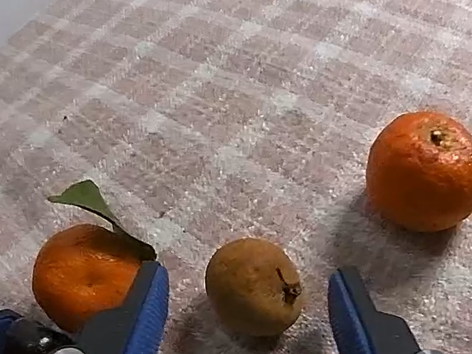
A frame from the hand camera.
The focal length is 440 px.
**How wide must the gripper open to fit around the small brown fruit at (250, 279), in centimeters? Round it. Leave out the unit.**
3

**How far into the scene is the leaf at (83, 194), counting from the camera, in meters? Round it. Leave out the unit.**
0.14

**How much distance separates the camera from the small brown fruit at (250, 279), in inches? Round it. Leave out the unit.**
5

